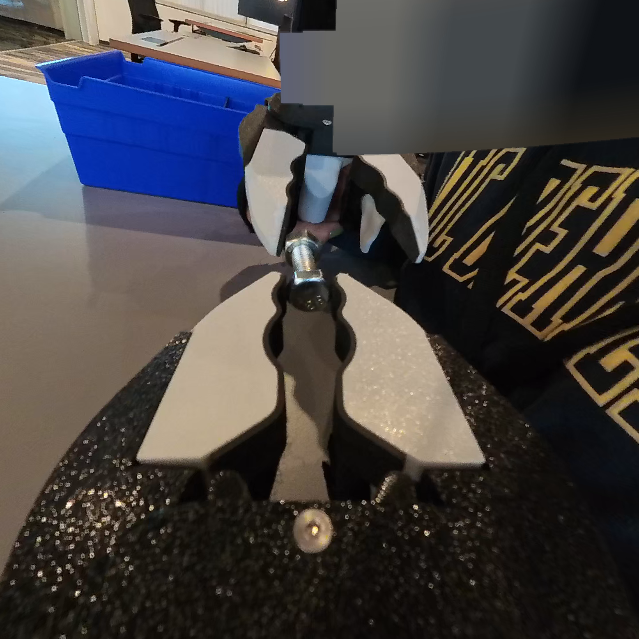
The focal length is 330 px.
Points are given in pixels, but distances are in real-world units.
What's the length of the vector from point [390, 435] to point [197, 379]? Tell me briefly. Roughly 0.046m in a straight line.
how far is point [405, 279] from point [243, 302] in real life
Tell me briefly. It's about 0.198m.
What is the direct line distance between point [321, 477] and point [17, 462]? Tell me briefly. Straight line: 0.136m.
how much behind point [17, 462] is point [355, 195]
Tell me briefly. Around 0.080m deeper.
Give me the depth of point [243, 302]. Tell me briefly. 0.107m, roughly.
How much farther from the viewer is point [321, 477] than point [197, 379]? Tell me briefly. 0.092m behind.
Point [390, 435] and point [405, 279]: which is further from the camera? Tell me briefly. Point [405, 279] is further away.
